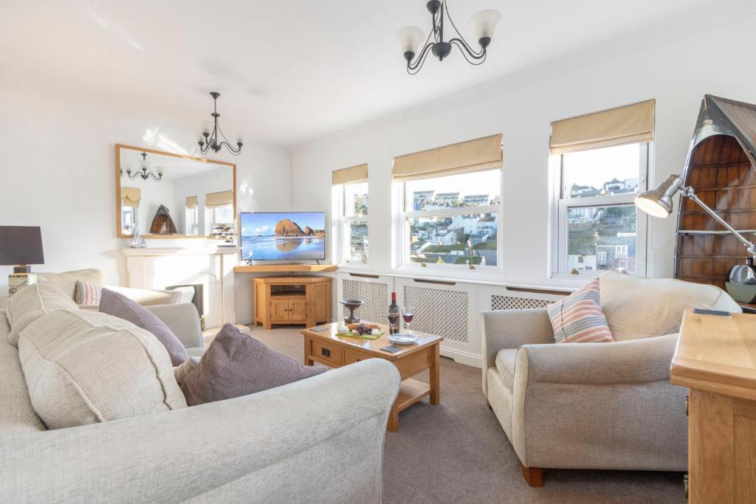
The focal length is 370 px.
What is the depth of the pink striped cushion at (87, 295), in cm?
276.2
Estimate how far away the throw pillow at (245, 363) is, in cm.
93.0
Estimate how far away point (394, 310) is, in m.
2.49
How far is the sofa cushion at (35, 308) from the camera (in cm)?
131.7
